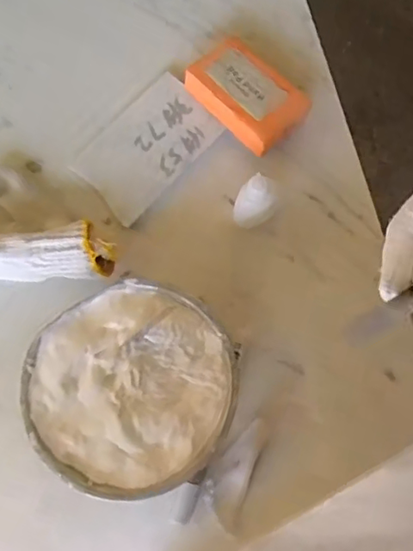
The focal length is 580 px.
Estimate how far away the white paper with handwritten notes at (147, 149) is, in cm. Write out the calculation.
Opposite edges: (99, 195), (196, 100)
Physical span ≈ 11.6 cm
Span in pixels = √((196 - 99)² + (195 - 100)²) = 136 px
Distance = focal length × physical span / span in pixels = 580 × 11.6 / 136 = 49.5 cm
